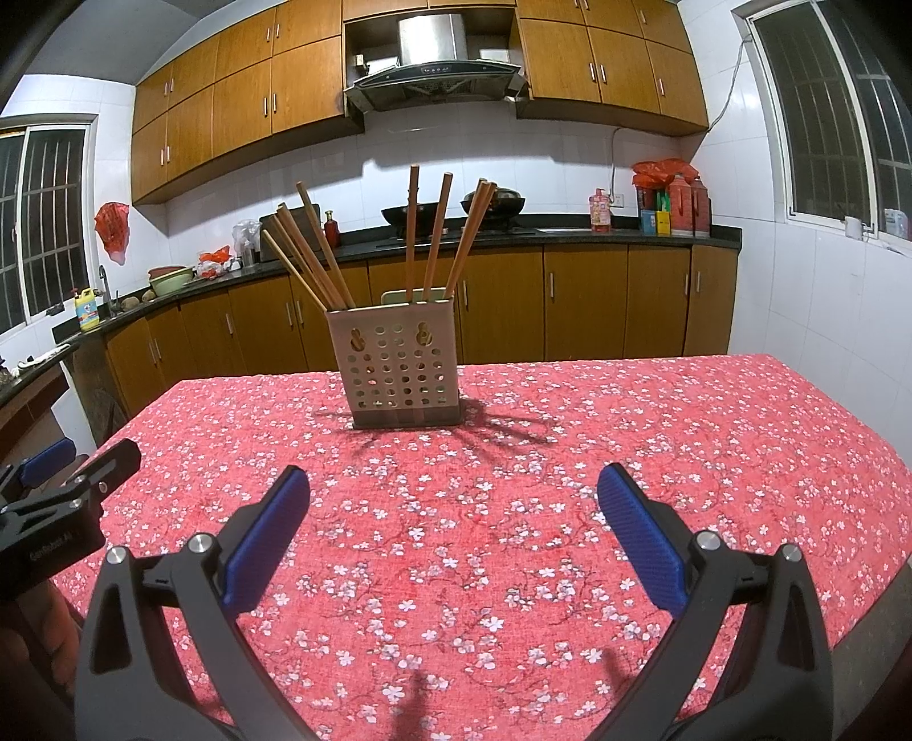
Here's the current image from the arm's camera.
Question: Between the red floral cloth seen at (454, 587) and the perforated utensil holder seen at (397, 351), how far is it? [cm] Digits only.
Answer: 23.3

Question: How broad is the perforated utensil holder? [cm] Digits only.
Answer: 12.7

